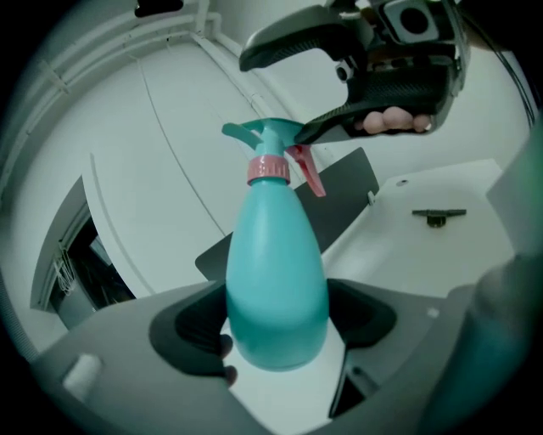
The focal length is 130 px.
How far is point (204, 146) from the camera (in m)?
0.52
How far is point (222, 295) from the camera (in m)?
0.08
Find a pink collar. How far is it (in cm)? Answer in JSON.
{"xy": [268, 170], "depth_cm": 9.6}
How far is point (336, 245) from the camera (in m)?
0.41
